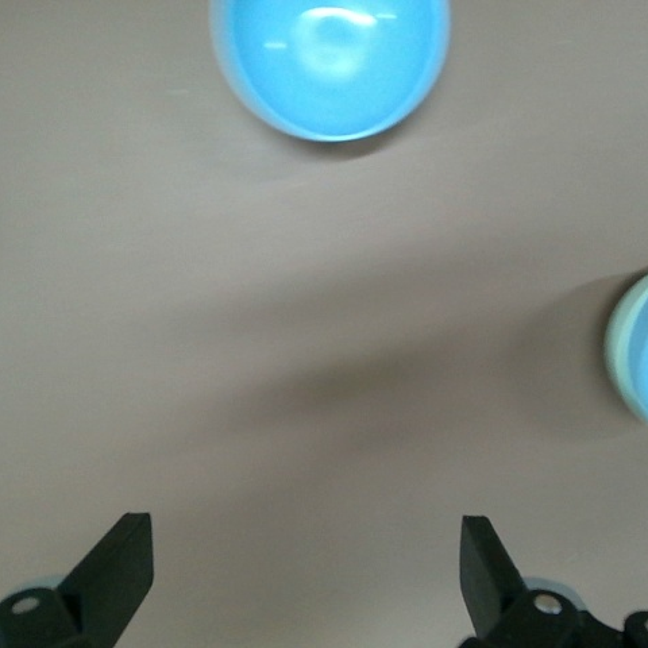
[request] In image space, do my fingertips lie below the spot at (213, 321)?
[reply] yes
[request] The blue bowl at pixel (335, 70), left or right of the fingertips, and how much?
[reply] 6 millimeters to the right
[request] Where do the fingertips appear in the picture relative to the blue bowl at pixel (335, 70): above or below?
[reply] below
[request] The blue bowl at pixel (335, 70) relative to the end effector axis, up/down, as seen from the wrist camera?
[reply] 222 millimeters up
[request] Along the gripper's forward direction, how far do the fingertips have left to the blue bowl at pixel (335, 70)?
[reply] 213 millimeters
